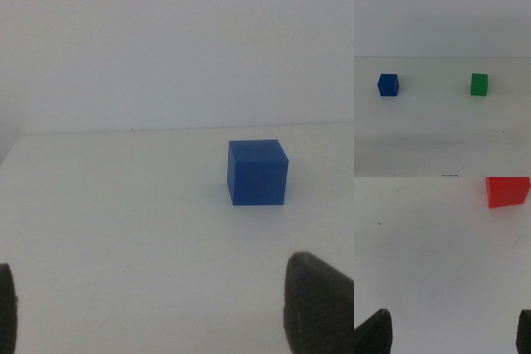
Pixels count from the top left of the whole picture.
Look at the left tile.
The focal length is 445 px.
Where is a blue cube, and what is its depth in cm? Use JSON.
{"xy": [256, 171], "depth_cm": 44.3}
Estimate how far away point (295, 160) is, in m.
0.546
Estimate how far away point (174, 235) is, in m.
0.423
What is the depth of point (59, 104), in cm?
63.5
